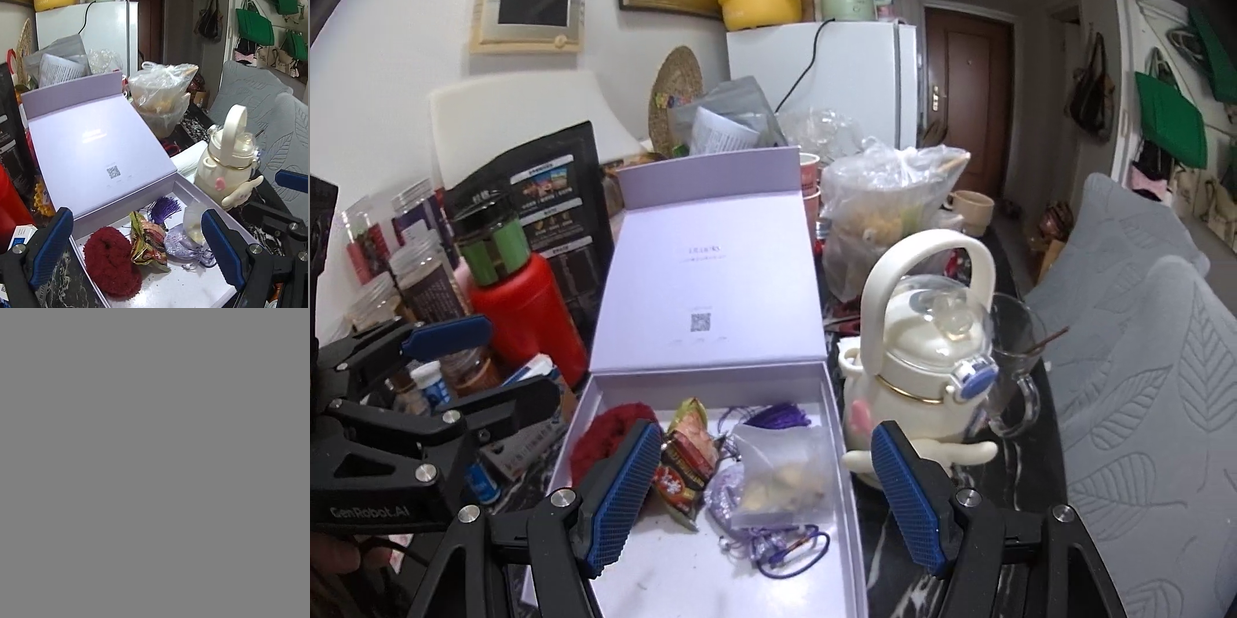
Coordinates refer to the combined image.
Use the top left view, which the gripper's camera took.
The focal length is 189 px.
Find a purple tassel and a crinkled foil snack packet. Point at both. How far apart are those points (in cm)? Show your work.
Purple tassel: at (164, 207), depth ≈ 33.9 cm
Crinkled foil snack packet: at (147, 244), depth ≈ 22.4 cm
Difference in the image plane ≈ 4.4 cm
Depth difference = 33.9 - 22.4 = 11.5 cm
Straight-line distance = √(difference in the image plane² + depth difference²) = √(4.4² + 11.5²) = 12.3 cm
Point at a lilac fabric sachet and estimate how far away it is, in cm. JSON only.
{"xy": [182, 247], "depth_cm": 25.1}
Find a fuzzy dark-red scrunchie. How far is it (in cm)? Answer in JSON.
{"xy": [110, 259], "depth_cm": 22.5}
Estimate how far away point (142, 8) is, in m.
2.814
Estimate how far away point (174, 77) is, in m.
0.425
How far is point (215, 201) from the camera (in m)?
0.292
